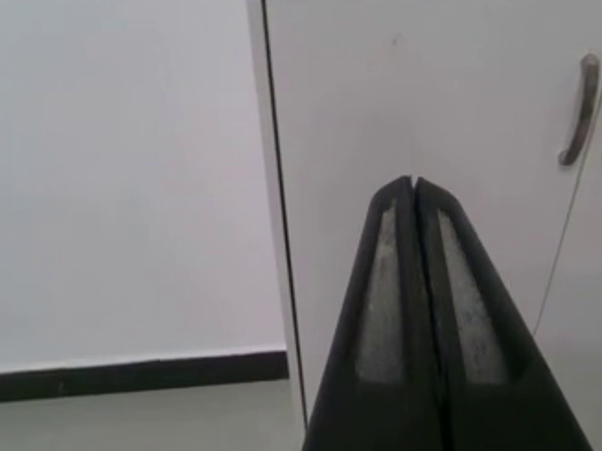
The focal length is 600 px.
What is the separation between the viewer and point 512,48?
14.50 inches

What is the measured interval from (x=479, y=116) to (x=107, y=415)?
77.4 cm

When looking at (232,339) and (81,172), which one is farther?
(232,339)

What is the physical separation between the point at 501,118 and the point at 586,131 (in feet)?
0.203

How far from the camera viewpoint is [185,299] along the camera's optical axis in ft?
2.831

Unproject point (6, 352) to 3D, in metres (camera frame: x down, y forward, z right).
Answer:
(0.183, 0.915, -0.422)

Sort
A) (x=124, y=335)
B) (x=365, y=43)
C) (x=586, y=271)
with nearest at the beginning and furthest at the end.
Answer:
(x=365, y=43) < (x=586, y=271) < (x=124, y=335)

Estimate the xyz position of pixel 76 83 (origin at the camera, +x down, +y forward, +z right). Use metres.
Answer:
(-0.149, 0.660, -0.234)

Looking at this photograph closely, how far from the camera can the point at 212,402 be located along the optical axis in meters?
0.951

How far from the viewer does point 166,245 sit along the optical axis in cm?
80.1

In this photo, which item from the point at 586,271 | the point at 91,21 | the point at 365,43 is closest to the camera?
the point at 365,43

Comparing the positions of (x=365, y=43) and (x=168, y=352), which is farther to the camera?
(x=168, y=352)

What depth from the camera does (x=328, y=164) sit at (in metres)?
0.413

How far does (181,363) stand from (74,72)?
46.7 cm

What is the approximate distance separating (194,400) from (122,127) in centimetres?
46.1

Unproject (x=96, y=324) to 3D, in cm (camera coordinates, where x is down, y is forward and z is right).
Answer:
(14.1, 88.8, -28.7)

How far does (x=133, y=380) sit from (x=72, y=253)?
252mm

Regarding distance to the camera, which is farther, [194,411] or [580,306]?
[194,411]

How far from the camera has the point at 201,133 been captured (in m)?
0.698

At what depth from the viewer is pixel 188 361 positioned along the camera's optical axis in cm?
93.4

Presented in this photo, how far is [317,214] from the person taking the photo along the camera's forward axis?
43.8 centimetres

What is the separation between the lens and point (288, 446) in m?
0.890

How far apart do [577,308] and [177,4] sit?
48.3 cm
